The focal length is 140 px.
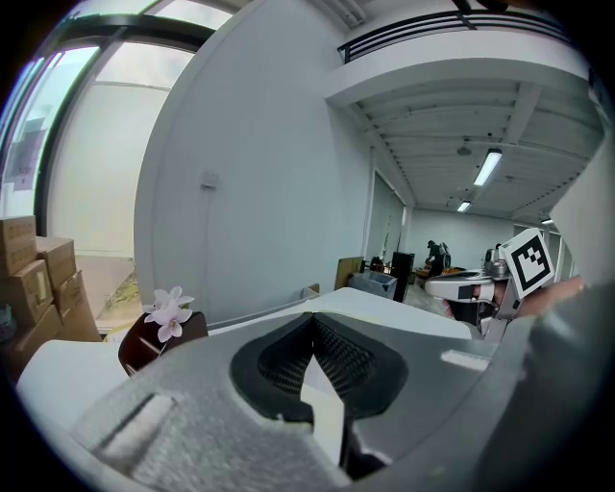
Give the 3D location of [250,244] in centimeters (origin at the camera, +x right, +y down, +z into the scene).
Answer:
(-38.2, 1.3, 89.8)

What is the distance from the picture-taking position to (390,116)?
53.74 inches

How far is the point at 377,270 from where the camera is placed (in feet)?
9.06

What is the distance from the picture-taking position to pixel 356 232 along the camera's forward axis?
1855mm

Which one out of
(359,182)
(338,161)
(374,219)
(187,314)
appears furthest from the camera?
(374,219)

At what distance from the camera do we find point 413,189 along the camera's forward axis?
3563 millimetres

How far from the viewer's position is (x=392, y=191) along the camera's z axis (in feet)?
10.83

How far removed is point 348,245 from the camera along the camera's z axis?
5.788 ft

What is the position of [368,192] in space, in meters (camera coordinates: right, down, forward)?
(0.860, -0.730, 1.968)

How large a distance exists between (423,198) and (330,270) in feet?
15.19

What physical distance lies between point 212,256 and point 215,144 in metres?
0.64

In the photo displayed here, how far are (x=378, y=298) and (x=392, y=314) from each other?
0.15 m

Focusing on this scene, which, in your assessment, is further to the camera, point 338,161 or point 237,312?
point 338,161

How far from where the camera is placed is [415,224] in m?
4.33

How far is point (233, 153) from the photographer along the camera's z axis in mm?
717

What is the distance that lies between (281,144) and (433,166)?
301.9 cm

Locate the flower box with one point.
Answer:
(158, 332)

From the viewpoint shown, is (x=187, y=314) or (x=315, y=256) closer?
(x=187, y=314)
